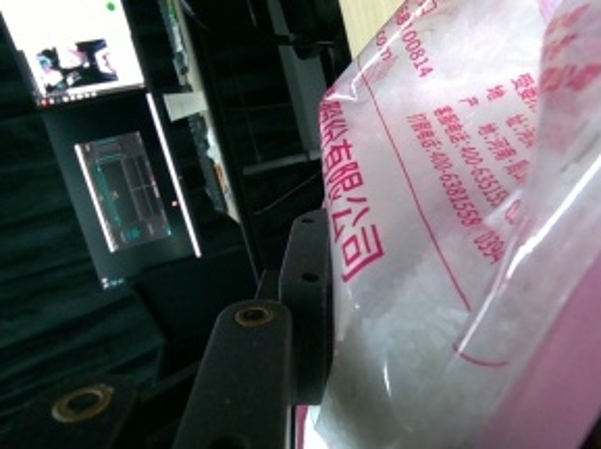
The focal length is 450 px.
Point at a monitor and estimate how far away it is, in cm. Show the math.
Pixel: (67, 34)
Endpoints: (17, 56), (130, 30)
Size in the image = sqrt((130 - 17)^2 + (56 - 30)^2) = 116 px
Real size: about 38.3 cm
Depth = focal length * real size / size in the image = 450 * 38.3 / 116 = 148.6 cm
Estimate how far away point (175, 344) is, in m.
2.23
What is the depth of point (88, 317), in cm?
220.5
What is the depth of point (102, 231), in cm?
174.2
